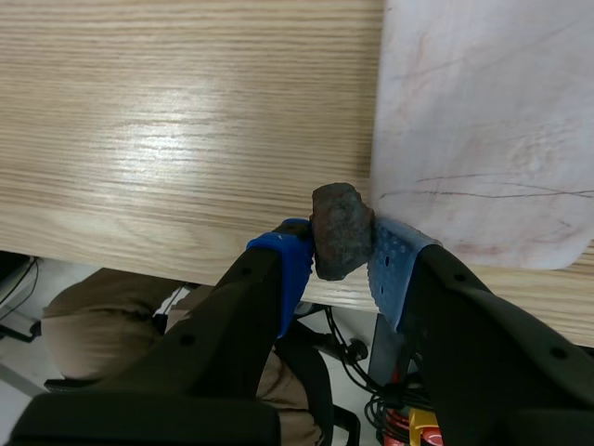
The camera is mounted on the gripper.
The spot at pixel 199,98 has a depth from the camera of 11.4 centimeters.
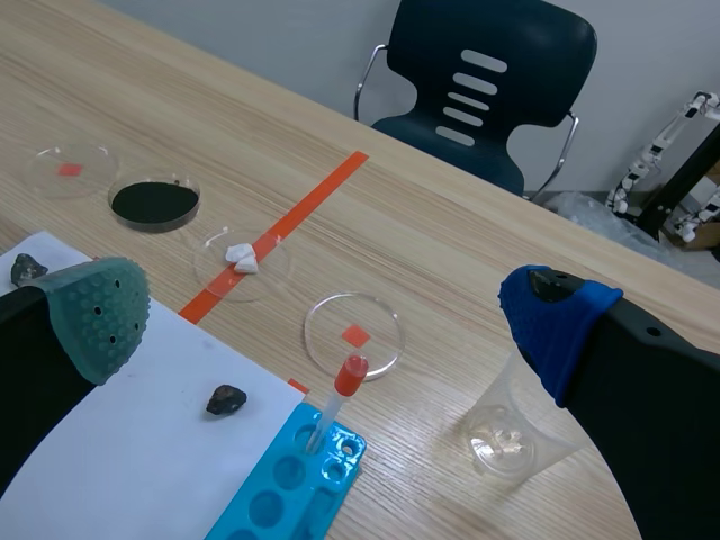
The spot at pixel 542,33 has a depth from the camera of 89.9 centimeters.
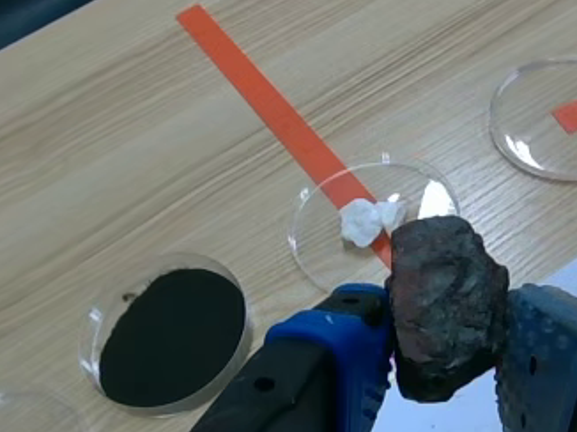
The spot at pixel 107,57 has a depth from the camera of 49.1 centimeters.
